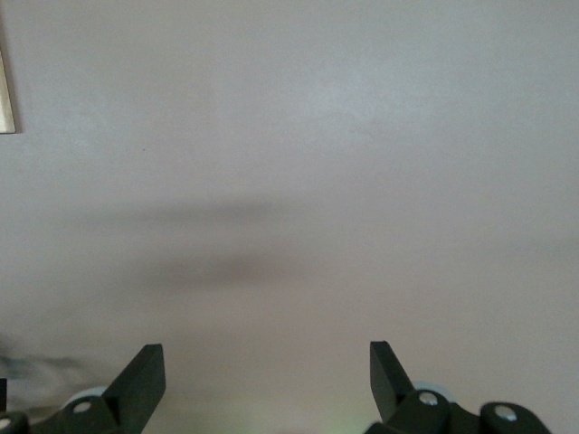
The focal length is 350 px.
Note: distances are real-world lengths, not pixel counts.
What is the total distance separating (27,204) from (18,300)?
16.2 centimetres

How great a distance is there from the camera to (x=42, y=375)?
58.9 cm

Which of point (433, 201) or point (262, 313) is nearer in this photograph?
point (433, 201)

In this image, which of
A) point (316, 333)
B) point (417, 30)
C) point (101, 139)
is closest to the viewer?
point (417, 30)

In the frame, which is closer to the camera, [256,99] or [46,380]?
[256,99]

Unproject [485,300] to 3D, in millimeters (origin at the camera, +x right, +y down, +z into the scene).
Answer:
(309, 131, 554)

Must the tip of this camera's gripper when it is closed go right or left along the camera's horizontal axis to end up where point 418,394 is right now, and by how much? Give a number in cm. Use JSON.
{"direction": "right", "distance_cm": 5.0}

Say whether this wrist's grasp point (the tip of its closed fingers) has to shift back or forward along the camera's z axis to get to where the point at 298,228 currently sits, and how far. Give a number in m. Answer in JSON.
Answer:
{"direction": "forward", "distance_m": 0.370}

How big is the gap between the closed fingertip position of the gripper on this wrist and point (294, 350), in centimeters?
44.0

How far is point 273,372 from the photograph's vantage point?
0.58 metres

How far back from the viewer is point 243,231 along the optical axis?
1.757 feet

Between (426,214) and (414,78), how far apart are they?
198 millimetres

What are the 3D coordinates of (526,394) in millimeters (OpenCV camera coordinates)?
(398, 299, 587)

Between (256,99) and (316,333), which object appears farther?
(316,333)

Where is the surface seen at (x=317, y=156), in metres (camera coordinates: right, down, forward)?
(0.037, -0.090, 0.512)

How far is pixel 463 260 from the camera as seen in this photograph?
541 millimetres

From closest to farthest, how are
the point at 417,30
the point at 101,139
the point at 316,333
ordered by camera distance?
1. the point at 417,30
2. the point at 101,139
3. the point at 316,333

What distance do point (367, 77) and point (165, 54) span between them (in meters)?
0.28

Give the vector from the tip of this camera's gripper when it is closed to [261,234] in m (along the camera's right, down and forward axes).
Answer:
(-0.035, -0.035, 0.372)

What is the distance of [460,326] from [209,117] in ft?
1.68

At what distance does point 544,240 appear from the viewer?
0.53 meters

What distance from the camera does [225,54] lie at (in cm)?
48.5

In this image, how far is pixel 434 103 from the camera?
0.49m

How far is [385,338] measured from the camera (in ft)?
1.87

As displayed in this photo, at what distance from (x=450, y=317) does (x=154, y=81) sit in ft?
1.89

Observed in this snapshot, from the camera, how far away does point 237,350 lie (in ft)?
1.89

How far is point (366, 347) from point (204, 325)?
0.881 feet
